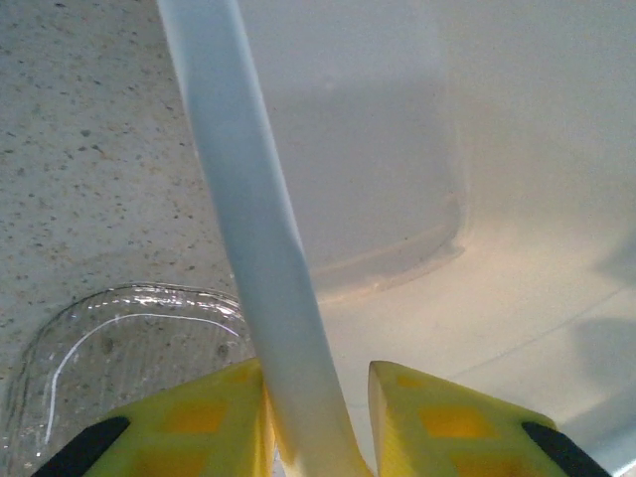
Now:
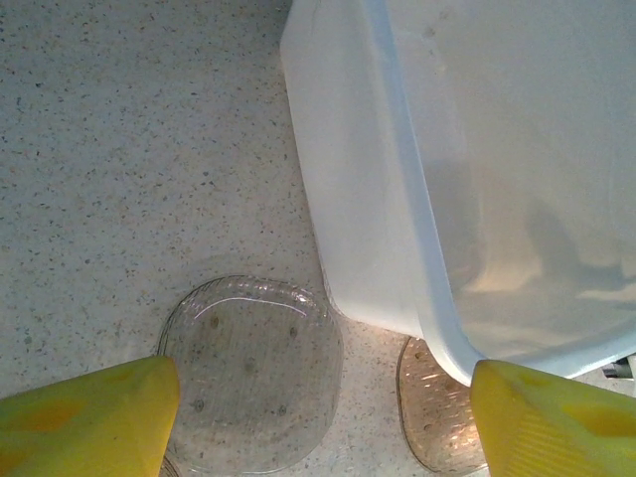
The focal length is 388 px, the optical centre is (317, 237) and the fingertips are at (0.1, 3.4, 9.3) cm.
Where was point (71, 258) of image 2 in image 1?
out of view
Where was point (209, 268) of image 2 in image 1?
[96, 272]
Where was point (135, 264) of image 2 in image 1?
out of view
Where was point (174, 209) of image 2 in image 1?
[37, 187]
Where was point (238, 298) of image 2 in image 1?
[142, 314]
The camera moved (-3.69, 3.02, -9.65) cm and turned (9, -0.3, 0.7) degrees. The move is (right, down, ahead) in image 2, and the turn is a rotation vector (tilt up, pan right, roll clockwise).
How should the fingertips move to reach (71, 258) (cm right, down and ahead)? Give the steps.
Match in image 1: out of view, so can't triangulate
Depth by eye ~ 27.4 cm
Right of the camera ~ -17.7 cm
Down from the camera ~ 1.5 cm
From the fingertips = (right, down, depth) - fingertips = (-17.7, 1.5, 27.4) - (0.1, 3.4, 9.3) = (-17.8, -1.9, 18.1) cm
Would closing now pinch that exact spot? no
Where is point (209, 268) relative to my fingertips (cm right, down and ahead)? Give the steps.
Match in image 1: (96, 272)
Lens distortion: small
With the camera's turn undone = (96, 272) rotated by (-9, 0.3, -0.7) degrees = (93, 337)
Parallax in x = 93 - 209 = -116 px
Pixels from centre = 93 - 317 = -224 px
Depth = (focal length * move right - pixels from centre * move ahead) / parallax = (388 * (-3.69) - (-224) * (-9.65)) / (-116) = (-1431.72 - 2161.6) / (-116) = -3593.32 / (-116) = 31.0 cm
Right of the camera = (x - centre x) * depth / focal length = (209 - 317) * 31.0 / 388 = -8.6 cm
Down from the camera = (y - centre y) * depth / focal length = (268 - 237) * 31.0 / 388 = 2.5 cm
From the fingertips = (right, down, depth) - fingertips = (-8.6, 2.5, 31.0) - (0.1, 3.4, 9.3) = (-8.7, -0.9, 21.7) cm
Would closing now pinch that exact spot? no
